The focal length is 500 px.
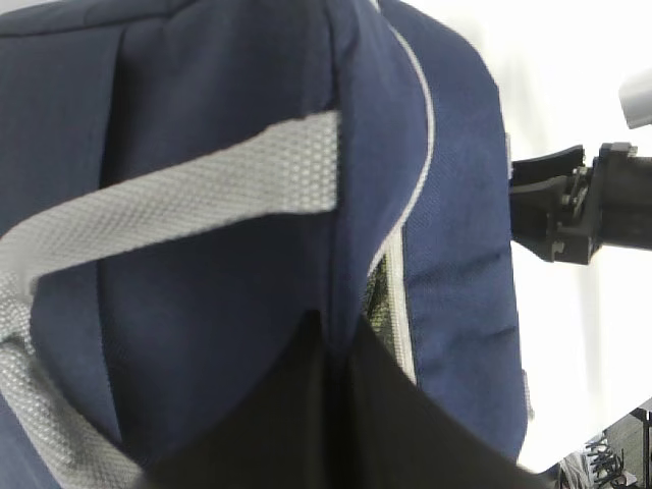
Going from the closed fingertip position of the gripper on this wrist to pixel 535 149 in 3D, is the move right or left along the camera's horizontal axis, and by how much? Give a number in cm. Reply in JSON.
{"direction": "right", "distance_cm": 20.3}

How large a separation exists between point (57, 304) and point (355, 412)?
0.294 feet

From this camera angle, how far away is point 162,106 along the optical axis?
0.126m

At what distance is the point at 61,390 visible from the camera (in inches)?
5.35

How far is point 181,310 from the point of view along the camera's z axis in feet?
0.420

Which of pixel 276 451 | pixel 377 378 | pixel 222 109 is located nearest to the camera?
pixel 276 451

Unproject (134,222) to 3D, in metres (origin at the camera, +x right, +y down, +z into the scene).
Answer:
(-0.044, -0.001, 0.116)

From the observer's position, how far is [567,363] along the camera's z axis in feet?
1.794

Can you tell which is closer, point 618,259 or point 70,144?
point 70,144

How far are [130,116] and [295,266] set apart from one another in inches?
2.27

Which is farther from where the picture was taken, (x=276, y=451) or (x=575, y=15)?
(x=575, y=15)

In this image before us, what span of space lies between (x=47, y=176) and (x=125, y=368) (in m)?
0.054

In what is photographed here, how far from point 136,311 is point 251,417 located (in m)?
0.068

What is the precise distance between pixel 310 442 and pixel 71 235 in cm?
8.3

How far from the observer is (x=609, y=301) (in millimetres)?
582

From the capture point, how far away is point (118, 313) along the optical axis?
129mm

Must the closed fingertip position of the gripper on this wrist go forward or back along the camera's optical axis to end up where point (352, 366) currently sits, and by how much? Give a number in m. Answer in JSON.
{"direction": "back", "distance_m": 0.030}

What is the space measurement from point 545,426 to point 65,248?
545 millimetres

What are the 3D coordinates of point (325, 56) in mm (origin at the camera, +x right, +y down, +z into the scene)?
(0, -37, 108)

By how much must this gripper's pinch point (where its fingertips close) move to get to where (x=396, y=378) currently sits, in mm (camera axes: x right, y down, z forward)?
(10, -6, -33)

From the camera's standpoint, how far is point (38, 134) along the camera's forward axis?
5.27 inches

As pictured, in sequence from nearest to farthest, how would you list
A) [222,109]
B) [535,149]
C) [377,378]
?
[377,378]
[222,109]
[535,149]

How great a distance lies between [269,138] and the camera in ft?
0.354

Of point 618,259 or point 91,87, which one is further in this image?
point 618,259

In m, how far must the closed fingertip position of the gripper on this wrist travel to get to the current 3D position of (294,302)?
0.017

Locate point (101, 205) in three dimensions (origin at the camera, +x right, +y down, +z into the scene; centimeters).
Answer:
(-5.2, -0.5, 11.6)

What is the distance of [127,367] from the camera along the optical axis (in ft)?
0.436
